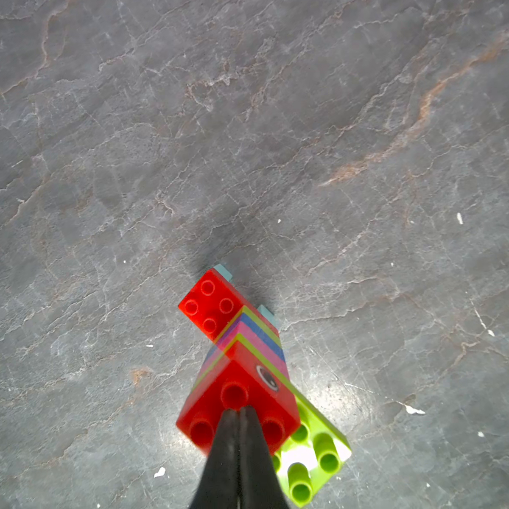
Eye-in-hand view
Q: How far ahead of the fingertips, along the approach axis, is the red lego brick @ (213, 301), in cm? Format: JSON
A: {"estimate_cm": 9.1}
Q: Tell me the sideways offset of the red lego brick @ (213, 301) relative to the end effector. I need it in cm. Format: JSON Use signs: + is right.
A: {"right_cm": -1.7}
